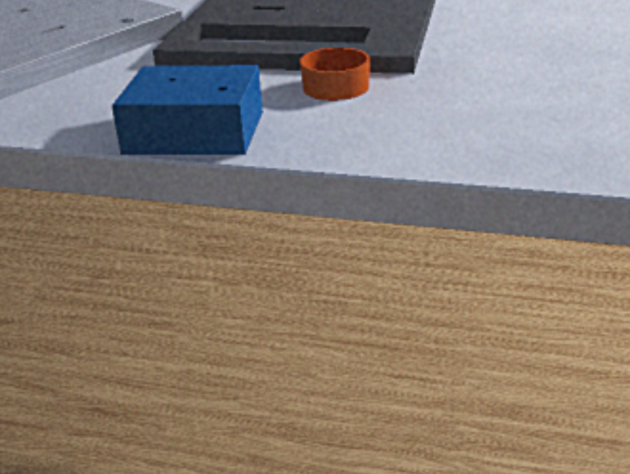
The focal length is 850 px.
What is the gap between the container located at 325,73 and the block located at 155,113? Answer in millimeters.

37

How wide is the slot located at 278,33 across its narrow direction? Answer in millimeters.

40

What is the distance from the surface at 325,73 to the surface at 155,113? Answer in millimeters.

121

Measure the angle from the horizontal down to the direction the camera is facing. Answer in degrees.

32

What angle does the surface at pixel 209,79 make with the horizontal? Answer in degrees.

0

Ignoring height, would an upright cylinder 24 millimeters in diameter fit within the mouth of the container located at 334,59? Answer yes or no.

Yes.

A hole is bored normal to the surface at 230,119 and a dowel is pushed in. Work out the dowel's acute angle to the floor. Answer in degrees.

1

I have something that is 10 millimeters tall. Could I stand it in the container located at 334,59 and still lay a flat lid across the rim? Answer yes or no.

Yes.

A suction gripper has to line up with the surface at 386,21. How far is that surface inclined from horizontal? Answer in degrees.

0

